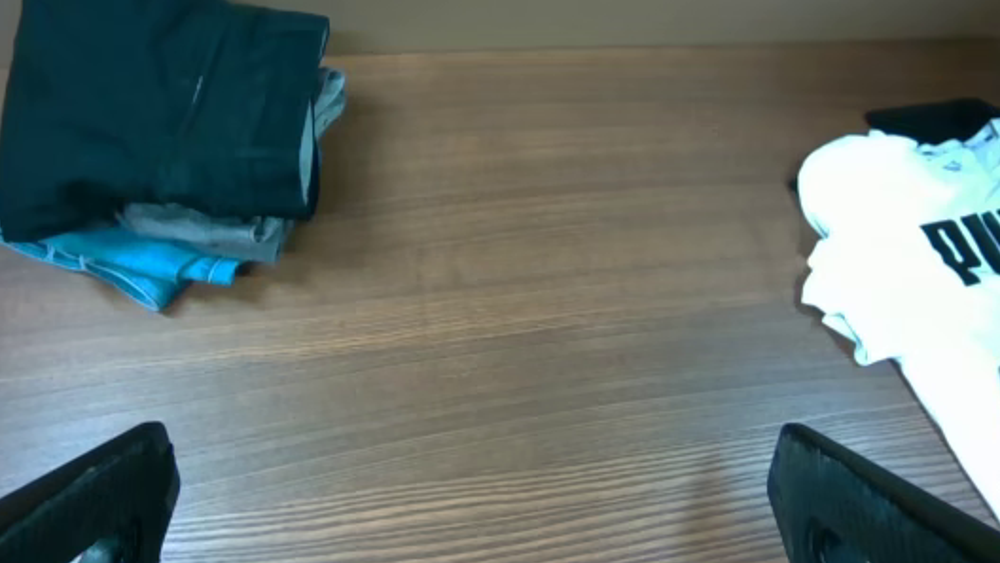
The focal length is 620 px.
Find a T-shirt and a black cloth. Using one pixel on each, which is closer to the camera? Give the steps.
T-shirt: at (946, 260), depth ~ 68.1 cm
Black cloth: at (163, 84), depth ~ 51.5 cm
Comparison: 51.5 < 68.1
Answer: black cloth
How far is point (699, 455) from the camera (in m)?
0.54
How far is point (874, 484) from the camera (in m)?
0.07
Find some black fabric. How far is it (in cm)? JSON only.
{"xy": [938, 122], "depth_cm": 79.8}
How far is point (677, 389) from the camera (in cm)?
56.6
